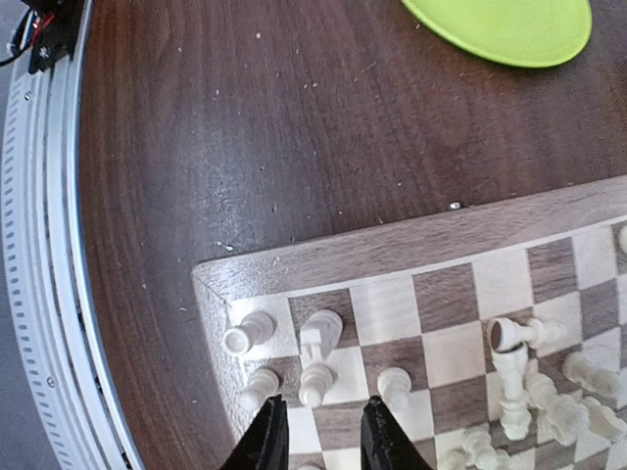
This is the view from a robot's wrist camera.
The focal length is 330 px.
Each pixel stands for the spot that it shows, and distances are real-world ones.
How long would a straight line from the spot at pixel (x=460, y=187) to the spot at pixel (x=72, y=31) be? 36.4cm
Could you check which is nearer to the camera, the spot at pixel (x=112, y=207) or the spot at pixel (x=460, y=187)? the spot at pixel (x=460, y=187)
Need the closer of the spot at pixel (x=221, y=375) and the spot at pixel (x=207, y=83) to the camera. the spot at pixel (x=221, y=375)
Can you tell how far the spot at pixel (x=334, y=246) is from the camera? 15.9cm
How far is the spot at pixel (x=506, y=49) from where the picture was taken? 16.1cm
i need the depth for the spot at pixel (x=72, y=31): 22.1cm
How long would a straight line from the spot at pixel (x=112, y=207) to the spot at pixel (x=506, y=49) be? 28.4cm
